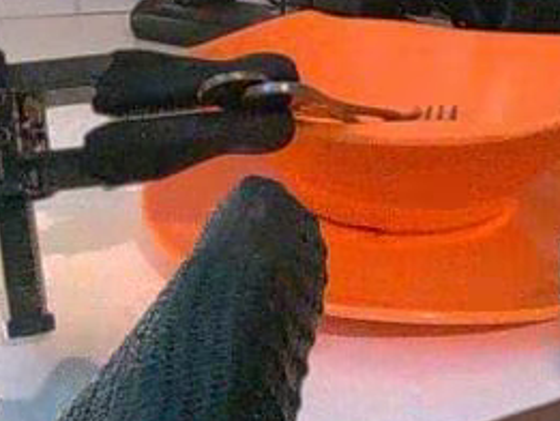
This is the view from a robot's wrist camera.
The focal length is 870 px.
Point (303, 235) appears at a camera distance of 10.0 cm.
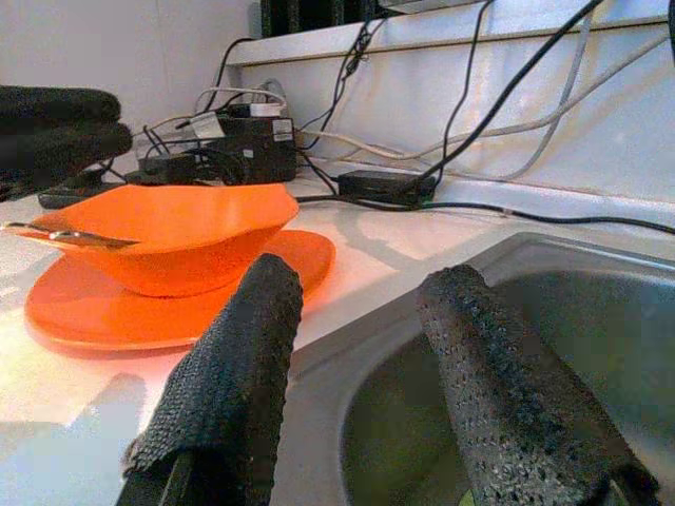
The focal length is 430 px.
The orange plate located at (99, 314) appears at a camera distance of 27.5 cm.
